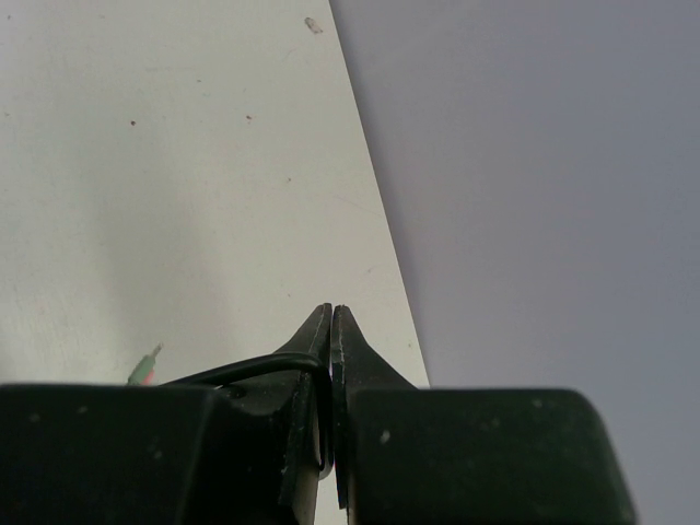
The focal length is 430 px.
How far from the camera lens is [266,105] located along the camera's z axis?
558 millimetres

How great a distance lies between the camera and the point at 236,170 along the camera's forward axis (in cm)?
51.0

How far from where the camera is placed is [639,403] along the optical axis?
0.477 m

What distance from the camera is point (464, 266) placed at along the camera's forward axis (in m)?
0.607

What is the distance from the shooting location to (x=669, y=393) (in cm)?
45.6

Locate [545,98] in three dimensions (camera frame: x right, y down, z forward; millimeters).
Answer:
(226, -197, 493)

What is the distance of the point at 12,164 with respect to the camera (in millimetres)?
365

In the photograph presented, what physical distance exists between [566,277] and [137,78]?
0.534 metres

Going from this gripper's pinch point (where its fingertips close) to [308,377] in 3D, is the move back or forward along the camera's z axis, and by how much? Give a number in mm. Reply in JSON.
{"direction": "back", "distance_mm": 61}

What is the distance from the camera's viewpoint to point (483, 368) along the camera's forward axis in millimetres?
613

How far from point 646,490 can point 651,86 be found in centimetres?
44.3

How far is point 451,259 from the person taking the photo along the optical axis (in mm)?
621

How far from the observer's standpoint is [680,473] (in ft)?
1.511

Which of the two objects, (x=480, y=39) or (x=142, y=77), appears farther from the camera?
(x=480, y=39)

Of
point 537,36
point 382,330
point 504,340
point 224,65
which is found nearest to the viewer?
point 537,36

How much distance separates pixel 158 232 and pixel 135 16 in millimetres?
242

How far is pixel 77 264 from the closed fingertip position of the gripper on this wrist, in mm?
335

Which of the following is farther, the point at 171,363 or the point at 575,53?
the point at 575,53

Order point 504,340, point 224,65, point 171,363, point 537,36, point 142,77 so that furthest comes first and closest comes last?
point 504,340
point 224,65
point 537,36
point 142,77
point 171,363

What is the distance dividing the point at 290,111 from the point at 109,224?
0.288 metres

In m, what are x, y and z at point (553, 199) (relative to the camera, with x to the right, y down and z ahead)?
(0.242, -0.082, 0.506)

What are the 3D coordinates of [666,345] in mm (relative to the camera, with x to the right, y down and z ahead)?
(336, 81, 450)

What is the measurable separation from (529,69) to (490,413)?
56.1 centimetres

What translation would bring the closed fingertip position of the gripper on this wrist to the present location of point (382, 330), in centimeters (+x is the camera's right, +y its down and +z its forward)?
(5.2, 7.3, 47.2)

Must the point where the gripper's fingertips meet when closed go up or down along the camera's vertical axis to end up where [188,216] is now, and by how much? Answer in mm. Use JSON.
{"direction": "up", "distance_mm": 74}

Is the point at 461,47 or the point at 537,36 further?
the point at 461,47

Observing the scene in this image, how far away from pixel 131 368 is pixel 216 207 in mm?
191
